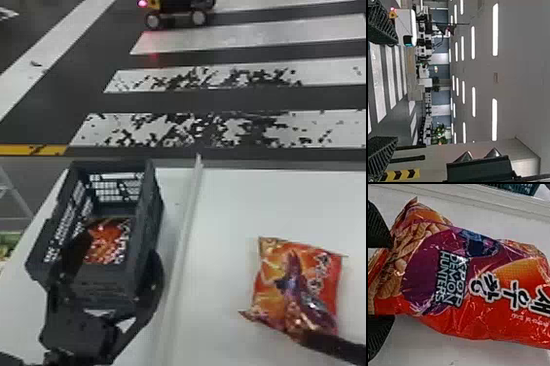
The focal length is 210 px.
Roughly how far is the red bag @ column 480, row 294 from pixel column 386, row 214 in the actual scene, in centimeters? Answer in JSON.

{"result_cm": 21.4}

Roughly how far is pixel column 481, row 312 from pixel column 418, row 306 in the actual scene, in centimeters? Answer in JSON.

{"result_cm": 5.9}

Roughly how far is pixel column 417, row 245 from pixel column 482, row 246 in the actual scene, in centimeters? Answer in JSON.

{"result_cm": 6.7}

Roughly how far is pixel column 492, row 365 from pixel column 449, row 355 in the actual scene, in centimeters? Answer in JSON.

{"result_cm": 4.3}

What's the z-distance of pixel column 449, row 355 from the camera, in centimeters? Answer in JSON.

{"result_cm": 19.0}

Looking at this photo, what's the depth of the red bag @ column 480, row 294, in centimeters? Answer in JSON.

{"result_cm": 19.8}

